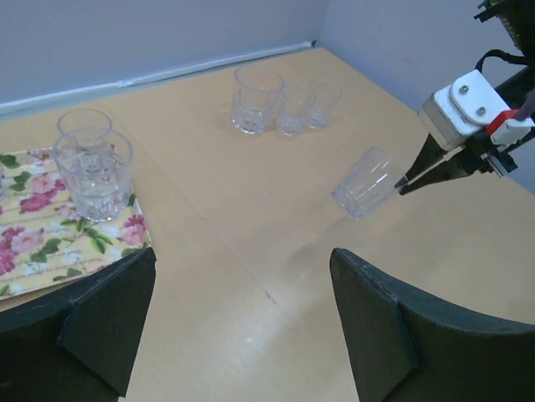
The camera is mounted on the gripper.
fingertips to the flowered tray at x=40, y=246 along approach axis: 14 cm
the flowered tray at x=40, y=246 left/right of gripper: Left
